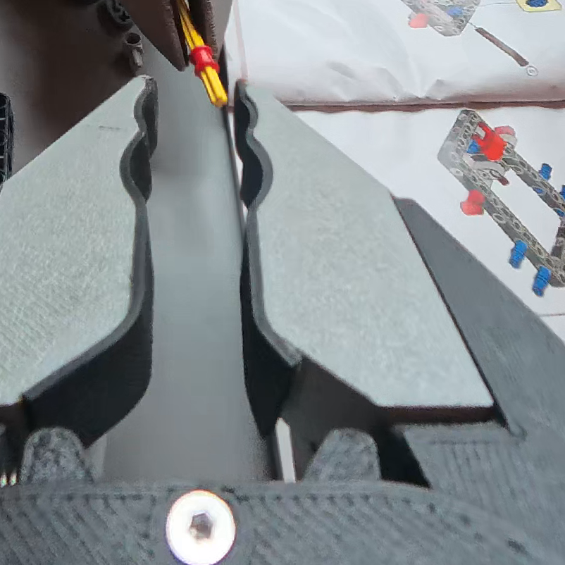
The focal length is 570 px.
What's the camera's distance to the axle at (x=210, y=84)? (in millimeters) 153
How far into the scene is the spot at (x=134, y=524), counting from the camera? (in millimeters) 56
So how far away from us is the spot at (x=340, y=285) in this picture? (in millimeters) 84
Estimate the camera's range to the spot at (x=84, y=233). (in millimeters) 84
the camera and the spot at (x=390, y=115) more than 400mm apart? Nope
